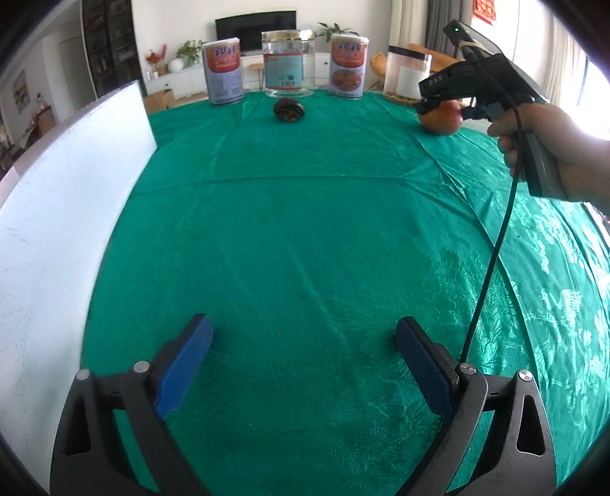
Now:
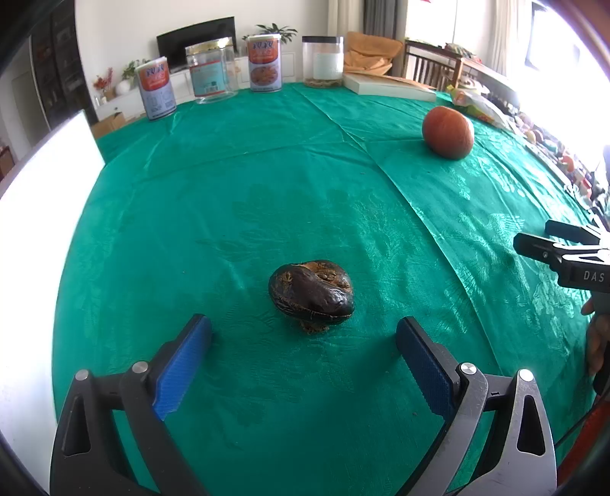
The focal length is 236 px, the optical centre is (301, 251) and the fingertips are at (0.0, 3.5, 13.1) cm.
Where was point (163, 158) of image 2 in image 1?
[235, 157]
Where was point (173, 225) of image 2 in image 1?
[260, 260]
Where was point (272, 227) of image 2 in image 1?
[388, 291]
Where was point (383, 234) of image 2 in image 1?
[488, 313]
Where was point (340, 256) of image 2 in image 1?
[454, 337]
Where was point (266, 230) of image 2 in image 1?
[381, 293]
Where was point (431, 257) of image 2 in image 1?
[519, 340]
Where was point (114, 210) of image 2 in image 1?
[170, 214]
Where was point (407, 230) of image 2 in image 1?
[505, 309]
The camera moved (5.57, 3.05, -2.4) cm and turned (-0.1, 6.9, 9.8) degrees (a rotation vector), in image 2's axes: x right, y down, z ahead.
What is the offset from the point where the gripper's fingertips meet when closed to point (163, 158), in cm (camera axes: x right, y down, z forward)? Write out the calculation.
Match in image 1: (235, 157)
Lens distortion: too large to triangulate
Depth by eye ≈ 22.3 cm
Right of the camera ≈ -16.0 cm
Down from the camera ≈ -10.8 cm
From the fingertips = (right, down, depth) - fingertips = (-16.0, -10.8, 22.3) - (0.0, 3.5, 13.1) = (-16.0, -14.3, 9.2) cm
Between the fingers? no
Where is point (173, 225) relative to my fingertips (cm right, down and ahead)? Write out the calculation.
Match in image 1: (260, 260)
Lens distortion: too large to triangulate
Depth by eye ≈ 15.7 cm
Right of the camera ≈ -9.6 cm
Down from the camera ≈ -2.0 cm
From the fingertips = (right, down, depth) - fingertips = (-9.6, -2.0, 15.7) - (0.0, 3.5, 13.1) = (-9.6, -5.5, 2.6) cm
Between the fingers? no
